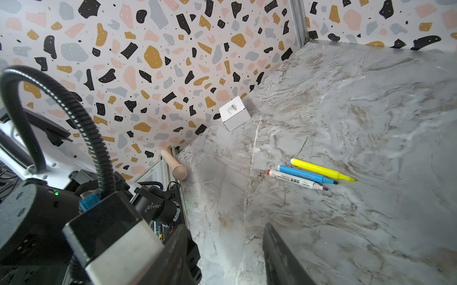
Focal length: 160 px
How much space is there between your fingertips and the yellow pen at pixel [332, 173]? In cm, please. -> 31.6 cm.
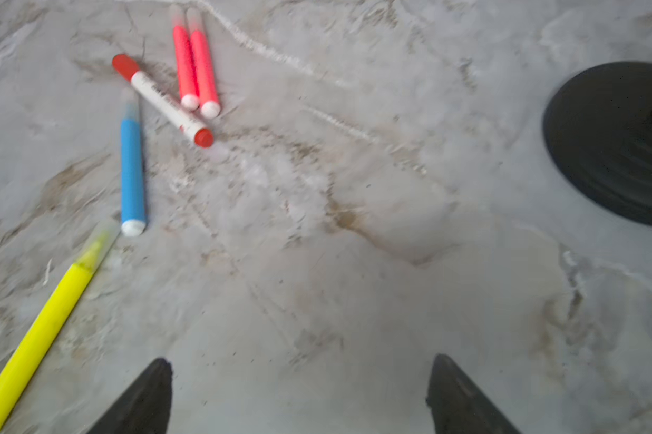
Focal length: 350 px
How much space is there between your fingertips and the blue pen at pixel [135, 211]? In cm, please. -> 20.0 cm.
